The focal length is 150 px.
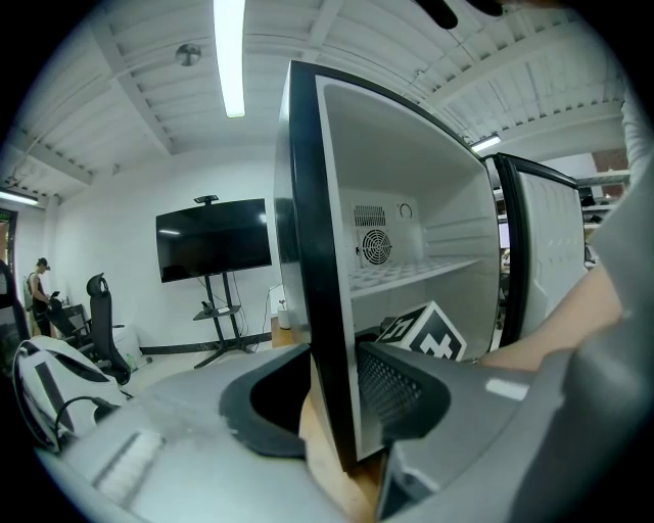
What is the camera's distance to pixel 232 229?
4.476 feet

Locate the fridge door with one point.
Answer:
(542, 246)

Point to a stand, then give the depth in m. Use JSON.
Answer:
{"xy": [227, 311], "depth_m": 1.335}

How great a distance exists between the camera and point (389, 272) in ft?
0.782

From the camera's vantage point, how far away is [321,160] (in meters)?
0.086

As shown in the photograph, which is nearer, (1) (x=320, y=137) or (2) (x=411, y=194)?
(1) (x=320, y=137)

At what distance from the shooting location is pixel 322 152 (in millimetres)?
86

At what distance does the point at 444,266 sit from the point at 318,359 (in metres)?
0.228

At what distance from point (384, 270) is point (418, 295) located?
0.229 m

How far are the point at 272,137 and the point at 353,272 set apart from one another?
2.638 meters

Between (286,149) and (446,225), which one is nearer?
(286,149)

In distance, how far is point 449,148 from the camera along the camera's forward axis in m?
0.175

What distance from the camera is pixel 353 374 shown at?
10.0cm

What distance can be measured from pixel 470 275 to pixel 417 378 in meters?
0.381

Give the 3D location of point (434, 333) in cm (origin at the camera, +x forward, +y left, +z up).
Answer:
(12.0, -9.3, -6.2)

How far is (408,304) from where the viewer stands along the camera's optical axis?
402 millimetres

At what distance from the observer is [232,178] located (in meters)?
1.684

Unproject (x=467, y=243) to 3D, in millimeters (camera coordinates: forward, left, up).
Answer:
(291, -313, 53)

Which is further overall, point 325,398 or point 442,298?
point 442,298
